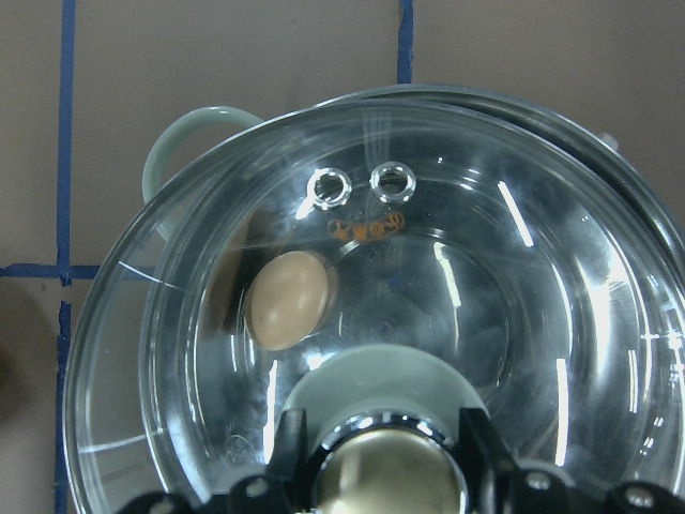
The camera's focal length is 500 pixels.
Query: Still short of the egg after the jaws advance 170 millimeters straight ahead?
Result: no
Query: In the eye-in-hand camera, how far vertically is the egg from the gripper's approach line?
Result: 28 millimeters up
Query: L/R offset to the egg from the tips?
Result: 41 millimeters left
